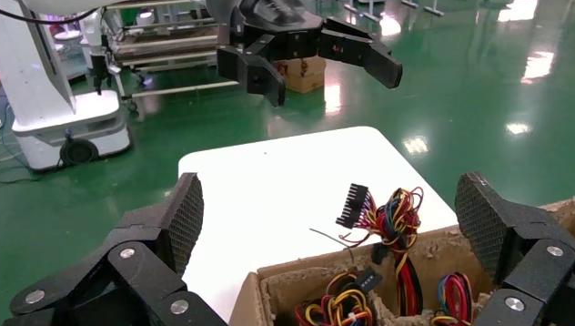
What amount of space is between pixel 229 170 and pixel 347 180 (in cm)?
30.4

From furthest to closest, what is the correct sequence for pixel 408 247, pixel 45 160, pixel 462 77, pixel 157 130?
pixel 462 77 → pixel 157 130 → pixel 45 160 → pixel 408 247

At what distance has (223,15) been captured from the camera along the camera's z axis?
40.6 cm

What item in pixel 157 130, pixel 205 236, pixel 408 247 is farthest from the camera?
pixel 157 130

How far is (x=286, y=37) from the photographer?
35.3 centimetres

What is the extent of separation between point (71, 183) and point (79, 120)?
360mm

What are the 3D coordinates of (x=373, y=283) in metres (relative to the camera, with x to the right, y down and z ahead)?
(0.082, 0.115, 0.375)

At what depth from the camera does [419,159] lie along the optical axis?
233.4 cm

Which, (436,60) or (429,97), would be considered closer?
(429,97)

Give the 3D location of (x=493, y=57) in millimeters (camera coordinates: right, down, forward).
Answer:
(1955, -997, 3673)

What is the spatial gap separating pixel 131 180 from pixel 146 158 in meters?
0.228

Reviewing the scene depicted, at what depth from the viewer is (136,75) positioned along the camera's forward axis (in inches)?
145.83

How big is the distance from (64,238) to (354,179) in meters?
1.555

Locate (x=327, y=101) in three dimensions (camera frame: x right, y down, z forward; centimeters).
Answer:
(31.6, -47.6, 307.4)

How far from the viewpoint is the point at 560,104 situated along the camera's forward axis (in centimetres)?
281.5

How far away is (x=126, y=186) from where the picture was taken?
2.236 metres

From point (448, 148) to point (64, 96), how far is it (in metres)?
2.267

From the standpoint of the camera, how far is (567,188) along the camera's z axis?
2.011 metres

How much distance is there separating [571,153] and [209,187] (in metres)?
2.285

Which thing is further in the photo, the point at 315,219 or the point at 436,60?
the point at 436,60

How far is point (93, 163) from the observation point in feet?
8.051

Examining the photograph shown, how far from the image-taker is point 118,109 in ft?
7.874

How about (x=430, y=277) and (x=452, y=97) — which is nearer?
(x=430, y=277)
